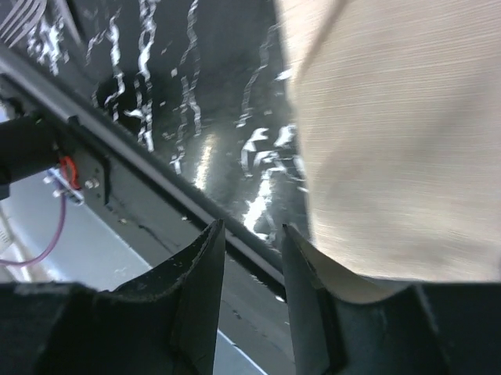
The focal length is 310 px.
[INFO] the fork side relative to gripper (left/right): Left.
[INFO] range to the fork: 29.1 cm.
